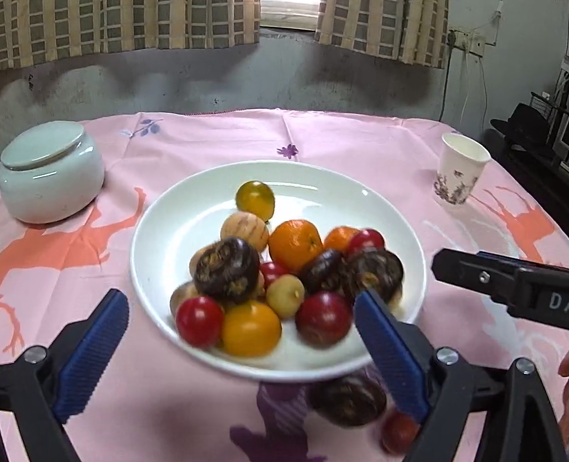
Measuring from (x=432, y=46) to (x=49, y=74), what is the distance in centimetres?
123.0

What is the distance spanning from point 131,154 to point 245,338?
1.062 ft

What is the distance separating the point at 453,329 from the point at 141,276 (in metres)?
0.267

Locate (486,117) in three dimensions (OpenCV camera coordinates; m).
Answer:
(0.925, -0.471, 1.102)

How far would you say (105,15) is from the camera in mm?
557

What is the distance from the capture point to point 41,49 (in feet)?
1.854

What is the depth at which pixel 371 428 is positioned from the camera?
0.571 ft

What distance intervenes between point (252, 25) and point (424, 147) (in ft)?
1.966

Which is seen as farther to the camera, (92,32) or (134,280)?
(92,32)

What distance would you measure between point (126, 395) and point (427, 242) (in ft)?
1.049

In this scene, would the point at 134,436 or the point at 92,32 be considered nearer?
the point at 134,436

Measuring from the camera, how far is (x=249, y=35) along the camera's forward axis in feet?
2.460

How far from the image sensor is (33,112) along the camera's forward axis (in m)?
0.730

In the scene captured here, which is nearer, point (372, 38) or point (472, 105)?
point (372, 38)

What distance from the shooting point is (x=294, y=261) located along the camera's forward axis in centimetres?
24.0

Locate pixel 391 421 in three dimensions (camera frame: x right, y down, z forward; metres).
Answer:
(0.070, 0.119, 0.159)

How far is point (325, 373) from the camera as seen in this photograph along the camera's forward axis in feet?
0.562

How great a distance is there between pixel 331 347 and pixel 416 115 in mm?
1098

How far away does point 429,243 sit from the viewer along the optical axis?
322mm

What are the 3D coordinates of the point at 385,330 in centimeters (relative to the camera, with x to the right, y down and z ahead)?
(3.4, 3.3, 9.5)

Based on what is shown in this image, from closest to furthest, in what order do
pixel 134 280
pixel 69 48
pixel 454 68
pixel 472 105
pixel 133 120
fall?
pixel 134 280, pixel 133 120, pixel 69 48, pixel 454 68, pixel 472 105

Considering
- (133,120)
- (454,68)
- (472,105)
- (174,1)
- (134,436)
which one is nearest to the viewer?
(134,436)

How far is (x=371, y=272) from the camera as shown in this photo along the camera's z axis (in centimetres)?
20.0
